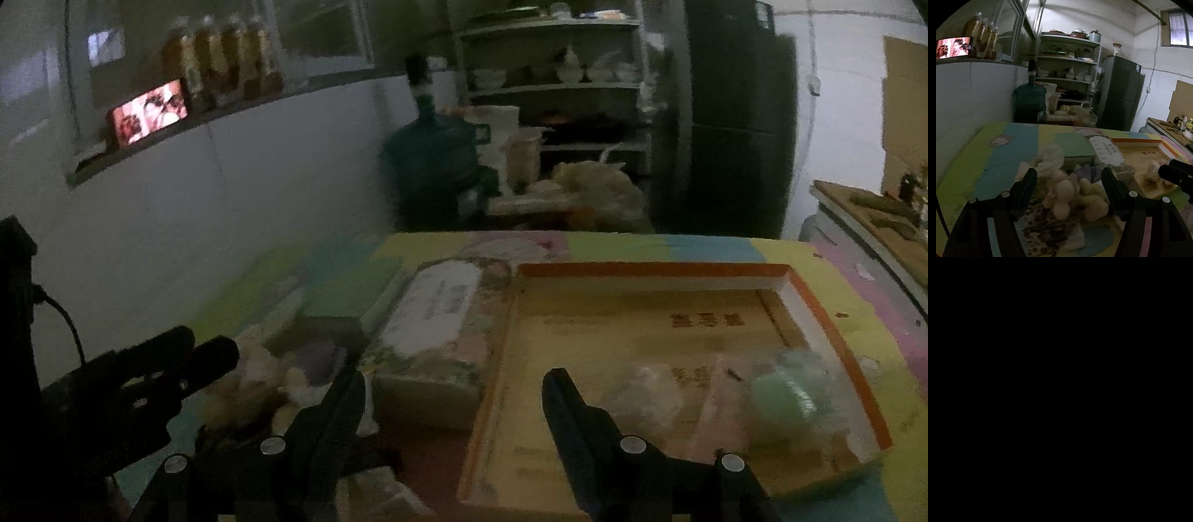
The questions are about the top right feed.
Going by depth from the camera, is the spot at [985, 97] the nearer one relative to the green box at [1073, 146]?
No.
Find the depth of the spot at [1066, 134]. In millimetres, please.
278 mm.
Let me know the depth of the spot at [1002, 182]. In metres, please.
0.206 m.
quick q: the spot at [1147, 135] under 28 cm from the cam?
No.
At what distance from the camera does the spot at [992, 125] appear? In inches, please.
16.9 in.
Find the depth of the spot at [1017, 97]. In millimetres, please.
915 mm.
